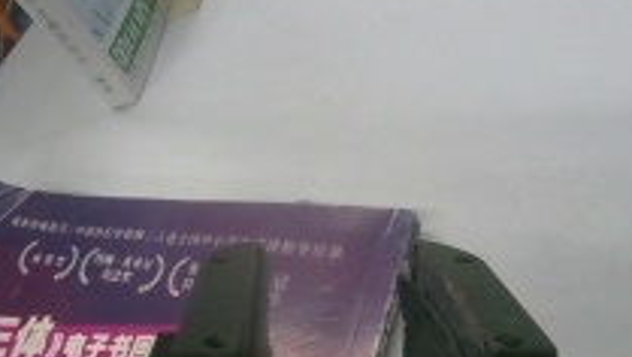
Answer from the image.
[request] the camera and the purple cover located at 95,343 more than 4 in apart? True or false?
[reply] True.
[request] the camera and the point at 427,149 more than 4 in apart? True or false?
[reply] True.
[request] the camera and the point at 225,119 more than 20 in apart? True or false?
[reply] False.
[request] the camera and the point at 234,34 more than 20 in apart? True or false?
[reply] False.
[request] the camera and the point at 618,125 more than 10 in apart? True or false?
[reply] False.
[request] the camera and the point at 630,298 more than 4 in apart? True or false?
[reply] True.
